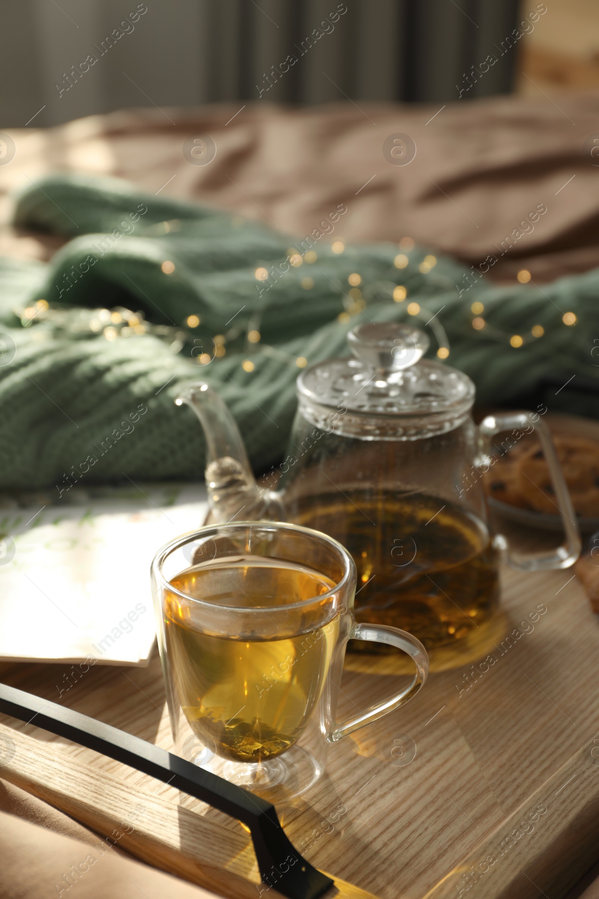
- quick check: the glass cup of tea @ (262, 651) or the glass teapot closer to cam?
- The glass cup of tea.
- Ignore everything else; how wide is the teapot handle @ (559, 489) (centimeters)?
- 4.4 cm.
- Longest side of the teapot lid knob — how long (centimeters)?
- 3.8 cm.
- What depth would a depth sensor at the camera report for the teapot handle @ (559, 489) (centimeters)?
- 63.3 cm.
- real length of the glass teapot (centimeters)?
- 19.6 cm.
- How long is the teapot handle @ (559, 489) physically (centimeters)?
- 7.9 cm.
